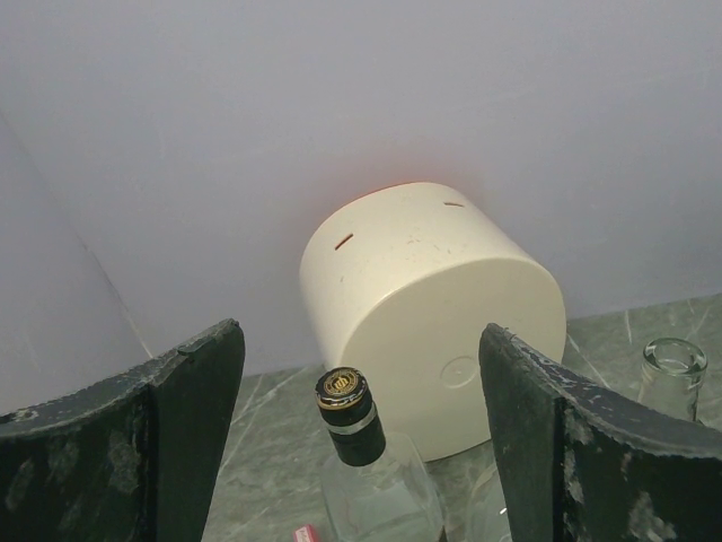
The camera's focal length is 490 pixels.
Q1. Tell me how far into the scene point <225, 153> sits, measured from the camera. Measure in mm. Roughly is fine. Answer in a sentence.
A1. Looking through the camera, point <225, 153> is about 549 millimeters away.

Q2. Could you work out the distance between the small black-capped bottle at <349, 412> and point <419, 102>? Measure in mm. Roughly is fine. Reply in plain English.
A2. Straight-line distance, the small black-capped bottle at <349, 412> to point <419, 102>: 370 millimeters.

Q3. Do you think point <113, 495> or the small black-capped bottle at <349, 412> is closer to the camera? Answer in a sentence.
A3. In this photo, of point <113, 495> and the small black-capped bottle at <349, 412>, the one closer to the camera is point <113, 495>.

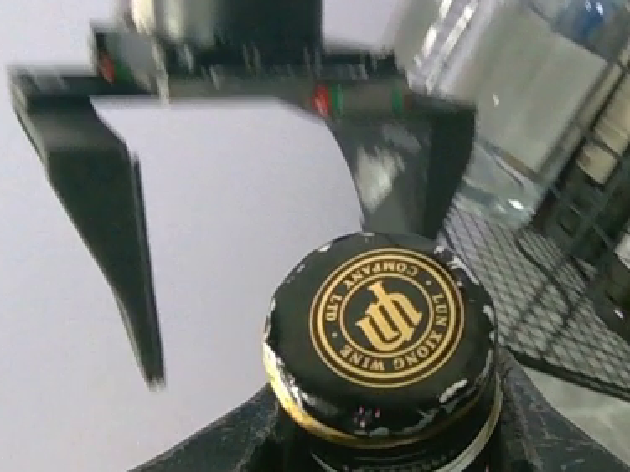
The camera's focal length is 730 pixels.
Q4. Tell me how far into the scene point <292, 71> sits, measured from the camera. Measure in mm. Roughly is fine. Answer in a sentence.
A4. Looking through the camera, point <292, 71> is about 232 millimeters away.

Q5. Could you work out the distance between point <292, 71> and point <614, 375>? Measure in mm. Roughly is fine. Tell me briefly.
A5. Straight-line distance, point <292, 71> to point <614, 375>: 334 millimeters.

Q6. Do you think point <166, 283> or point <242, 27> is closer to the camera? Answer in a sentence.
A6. In this photo, of point <166, 283> and point <242, 27>, the one closer to the camera is point <242, 27>.

